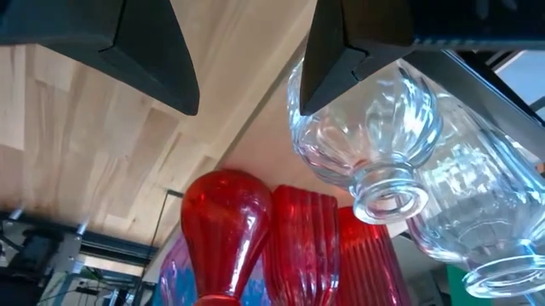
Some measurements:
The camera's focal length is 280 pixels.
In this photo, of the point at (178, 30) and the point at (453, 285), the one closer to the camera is the point at (178, 30).
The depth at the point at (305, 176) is 211mm.
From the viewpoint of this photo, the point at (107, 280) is 2149mm away.
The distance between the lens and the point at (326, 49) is 71mm.
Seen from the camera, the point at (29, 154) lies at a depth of 396mm.
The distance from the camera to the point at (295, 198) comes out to 215mm.
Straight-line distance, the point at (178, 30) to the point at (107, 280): 2636mm.
